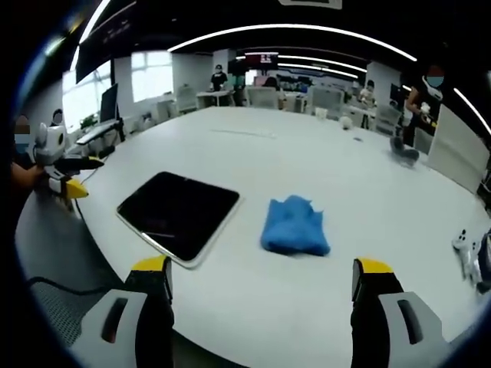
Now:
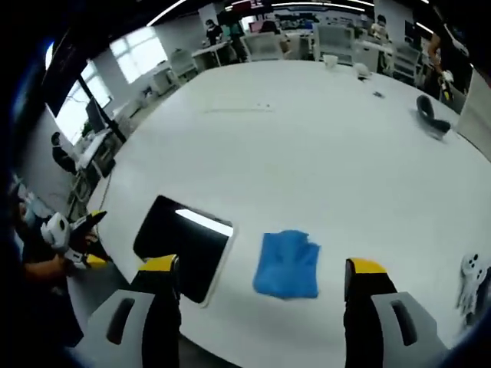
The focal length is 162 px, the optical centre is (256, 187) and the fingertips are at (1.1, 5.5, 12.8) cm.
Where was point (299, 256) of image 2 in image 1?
[308, 214]
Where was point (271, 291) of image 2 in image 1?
[280, 246]
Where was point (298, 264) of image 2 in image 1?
[307, 222]
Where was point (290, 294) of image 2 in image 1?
[303, 244]
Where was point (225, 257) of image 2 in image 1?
[230, 217]
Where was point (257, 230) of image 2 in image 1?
[262, 200]
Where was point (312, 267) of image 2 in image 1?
[319, 228]
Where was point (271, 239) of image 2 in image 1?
[277, 203]
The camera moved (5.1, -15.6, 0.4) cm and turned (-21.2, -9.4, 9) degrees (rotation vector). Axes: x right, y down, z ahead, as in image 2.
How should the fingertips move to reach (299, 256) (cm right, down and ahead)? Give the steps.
Same point in image 1: (308, 214)
Lens distortion: small
Without the rotation = (308, 214) rotated by (21.2, 9.4, -9) degrees = (340, 142)
Shift in y = 142 - 256 = -114 px
Pixels from centre = 142 - 187 = -45 px
Depth = (focal length · move down - pixels from centre · move ahead) / shift = (162 · (-15.6) - (-45) · 0.4) / (-114) = (-2527.2 - (-18)) / (-114) = -2509.2 / (-114) = 22.0 cm
Right of the camera ≈ 6.5 cm
Down from the camera ≈ 10.2 cm
Offset = (right, down, depth) - fingertips = (6.5, 10.2, 22.0) - (1.1, 5.5, 12.8) = (5.4, 4.7, 9.2) cm
Would closing now pinch that exact spot? no
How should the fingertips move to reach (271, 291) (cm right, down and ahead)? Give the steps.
Same point in image 1: (280, 246)
Lens distortion: too large to triangulate
Estimated depth ≈ 19.0 cm
Right of the camera ≈ 2.1 cm
Down from the camera ≈ 14.4 cm
Offset = (right, down, depth) - fingertips = (2.1, 14.4, 19.0) - (1.1, 5.5, 12.8) = (1.0, 8.9, 6.2) cm
Would closing now pinch that exact spot? no
